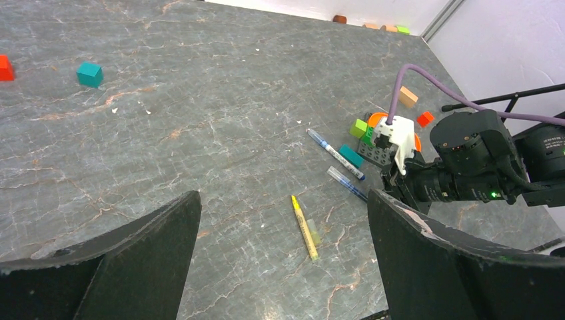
Query: Could you estimate how far the counter at (200, 100) is from the camera? A rough figure will do.
Result: ~50 centimetres.
Query: Is the gap between the camera and point (183, 81) smaller than 30 centimetres?
Result: No.
Query: How far off is the yellow pen at (304, 227) from whoever took this picture? A rough figure will do.
Result: ~44 centimetres.
Query: Compute the depth of point (196, 143) in camera coordinates. A rough figure will do.
Result: ~46 centimetres.
Query: I'm trying to tell which is farther from the camera, point (342, 107) or point (150, 228).
Result: Point (342, 107).
Query: From the camera's point of view, which is nearer: point (38, 139) or point (256, 111)?
Result: Point (38, 139).
Query: What distance separates point (213, 162) from the camera? A rough figure will do.
Result: ~45 centimetres.
Query: What's the straight distance from the counter at (200, 100) over to the yellow pen at (304, 227)? A rough figure will do.
Result: ~28 centimetres.
